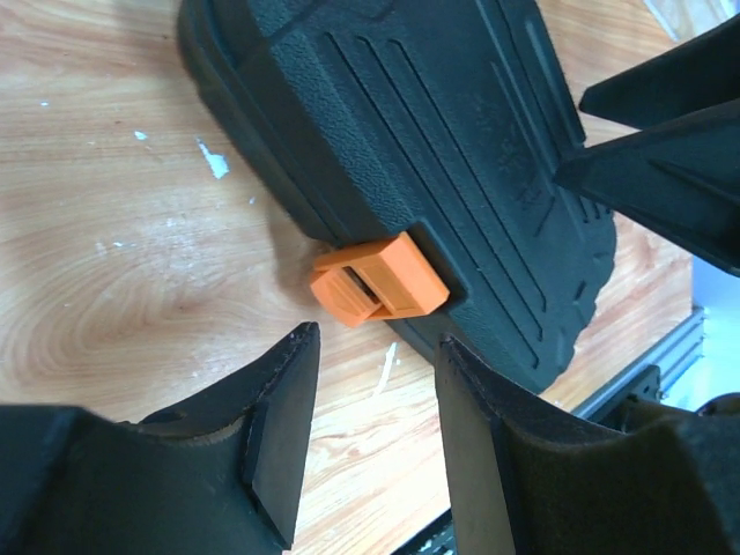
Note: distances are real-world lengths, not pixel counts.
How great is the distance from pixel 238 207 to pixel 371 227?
61 millimetres

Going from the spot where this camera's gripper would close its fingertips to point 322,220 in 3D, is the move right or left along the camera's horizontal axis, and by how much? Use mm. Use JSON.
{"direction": "left", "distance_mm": 21}

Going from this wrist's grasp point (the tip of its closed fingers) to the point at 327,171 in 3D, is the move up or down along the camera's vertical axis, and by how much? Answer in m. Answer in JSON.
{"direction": "up", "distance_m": 0.056}

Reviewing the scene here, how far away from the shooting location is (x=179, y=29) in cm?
16.5

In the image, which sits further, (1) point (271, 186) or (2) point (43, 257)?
(1) point (271, 186)

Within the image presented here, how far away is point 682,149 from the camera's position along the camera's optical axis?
0.162 metres

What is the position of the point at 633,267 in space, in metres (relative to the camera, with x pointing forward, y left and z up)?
(0.468, -0.268, 0.015)

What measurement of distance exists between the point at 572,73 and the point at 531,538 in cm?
38.3

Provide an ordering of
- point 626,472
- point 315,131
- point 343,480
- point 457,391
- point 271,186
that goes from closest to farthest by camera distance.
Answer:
point 626,472, point 457,391, point 315,131, point 271,186, point 343,480

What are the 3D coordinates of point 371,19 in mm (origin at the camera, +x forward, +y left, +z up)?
(144, 2, 84)

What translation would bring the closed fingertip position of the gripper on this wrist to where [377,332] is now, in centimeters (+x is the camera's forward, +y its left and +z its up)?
(9.3, -0.1, -0.9)

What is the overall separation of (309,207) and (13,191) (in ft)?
0.311

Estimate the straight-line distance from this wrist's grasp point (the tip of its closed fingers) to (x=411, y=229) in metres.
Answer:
0.044

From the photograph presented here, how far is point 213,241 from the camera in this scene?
0.596 feet

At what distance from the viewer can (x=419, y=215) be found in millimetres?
166

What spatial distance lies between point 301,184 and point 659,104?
0.200 m

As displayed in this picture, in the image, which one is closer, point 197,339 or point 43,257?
point 43,257

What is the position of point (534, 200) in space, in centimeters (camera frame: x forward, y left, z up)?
(21.4, -7.5, 3.8)

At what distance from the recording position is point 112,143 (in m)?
0.156

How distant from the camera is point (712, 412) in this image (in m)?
0.406

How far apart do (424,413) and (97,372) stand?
0.178m

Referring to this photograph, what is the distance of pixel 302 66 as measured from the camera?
5.15 inches

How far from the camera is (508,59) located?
0.626 feet

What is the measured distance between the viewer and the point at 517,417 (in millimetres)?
77

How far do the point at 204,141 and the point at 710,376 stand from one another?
30.74 inches

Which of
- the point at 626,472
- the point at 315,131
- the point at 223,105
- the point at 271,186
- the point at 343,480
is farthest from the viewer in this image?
the point at 343,480

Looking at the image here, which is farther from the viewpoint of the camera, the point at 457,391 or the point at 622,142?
the point at 622,142
